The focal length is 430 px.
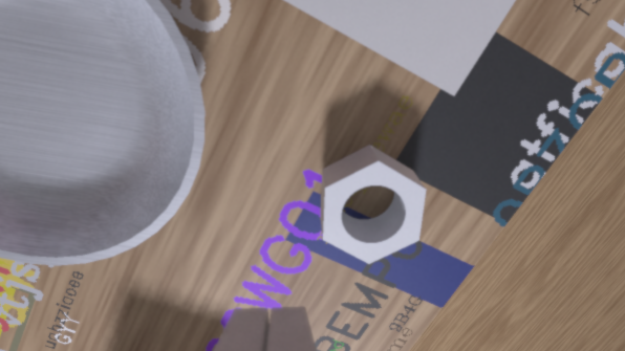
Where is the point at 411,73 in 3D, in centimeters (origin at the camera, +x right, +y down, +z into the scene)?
(3.2, -3.3, 14.1)

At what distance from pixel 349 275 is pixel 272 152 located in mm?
58

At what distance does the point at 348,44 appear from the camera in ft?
0.449

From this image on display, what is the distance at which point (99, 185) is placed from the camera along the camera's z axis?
14.6 cm

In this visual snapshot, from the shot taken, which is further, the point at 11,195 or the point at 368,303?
the point at 368,303

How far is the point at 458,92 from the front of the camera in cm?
14.4

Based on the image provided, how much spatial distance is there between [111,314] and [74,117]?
8.1 centimetres

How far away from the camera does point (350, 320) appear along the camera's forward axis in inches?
6.95

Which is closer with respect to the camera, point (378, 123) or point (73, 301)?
point (378, 123)

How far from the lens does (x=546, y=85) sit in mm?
144

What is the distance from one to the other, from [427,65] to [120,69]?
96mm

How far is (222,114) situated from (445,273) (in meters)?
0.104

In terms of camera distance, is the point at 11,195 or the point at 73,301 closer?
the point at 11,195

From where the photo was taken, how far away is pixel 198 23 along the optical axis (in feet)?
0.436

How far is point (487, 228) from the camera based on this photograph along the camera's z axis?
16.3 cm

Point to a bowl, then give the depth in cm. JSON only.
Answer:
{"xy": [82, 124], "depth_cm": 13.9}

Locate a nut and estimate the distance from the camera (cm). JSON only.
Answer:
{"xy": [383, 226], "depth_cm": 15.1}

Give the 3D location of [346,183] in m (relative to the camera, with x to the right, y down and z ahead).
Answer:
(0.011, 0.003, 0.136)

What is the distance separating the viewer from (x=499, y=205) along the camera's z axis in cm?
16.0
